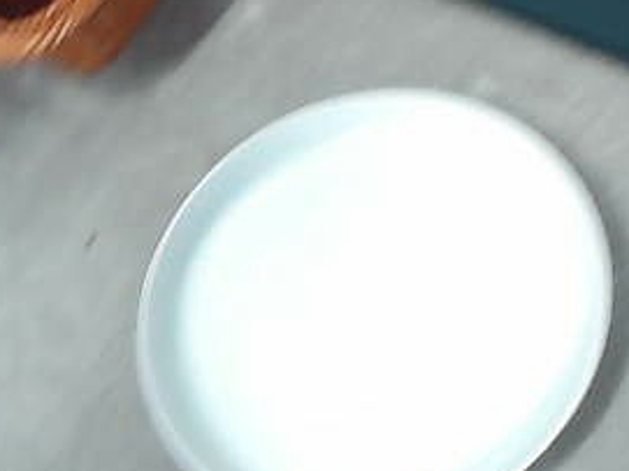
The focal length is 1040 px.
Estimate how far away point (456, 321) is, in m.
0.40
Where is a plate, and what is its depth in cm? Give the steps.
Pixel: (379, 295)
Endpoints: (140, 314), (609, 314)
Size in the image = 609 - 140 = 469 px
Actual size ≈ 18.6 cm
Depth = focal length × actual size / size in the image = 1040 × 18.6 / 469 = 41.2 cm
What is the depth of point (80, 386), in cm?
44.2
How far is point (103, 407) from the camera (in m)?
0.43
